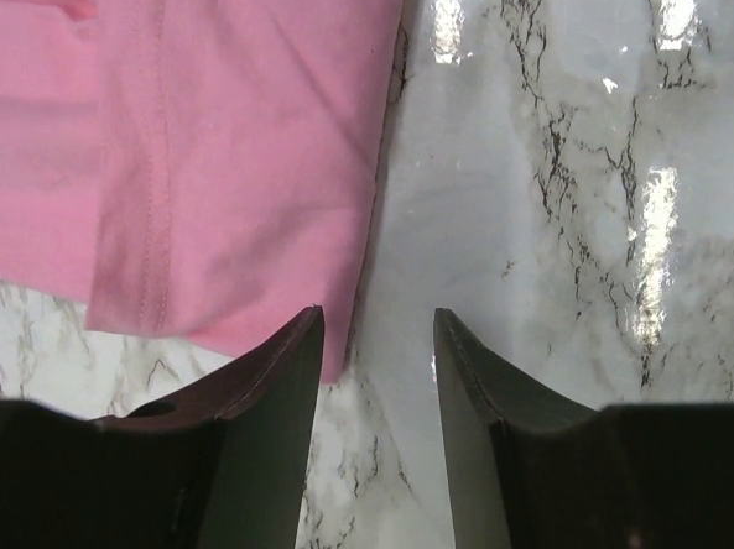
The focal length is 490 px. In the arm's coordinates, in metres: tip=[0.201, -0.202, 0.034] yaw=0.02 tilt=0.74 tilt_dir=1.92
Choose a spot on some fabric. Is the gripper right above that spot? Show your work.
Fabric: at (193, 100)
Going straight down, the gripper lands at: (397, 302)
Gap right in the picture ≈ -0.054 m
Gap up in the picture ≈ 0.066 m
Picture right, in the arm's axes = (cos(yaw), sin(yaw)) = (cos(0.02), sin(0.02)) = (1.000, 0.020)
Picture up, in the arm's axes = (-sin(yaw), cos(yaw)) = (-0.020, 1.000)
Move = gap right × picture right + gap up × picture up = -0.054 × (1.000, 0.020) + 0.066 × (-0.020, 1.000) = (-0.055, 0.065) m
Target = tip + move = (0.201, -0.202) + (-0.055, 0.065) = (0.146, -0.137) m
Distance to move = √((-0.055)² + 0.065²) = 0.085 m
Lined up (within 0.02 m)? 0.085 ≥ 0.02, so no
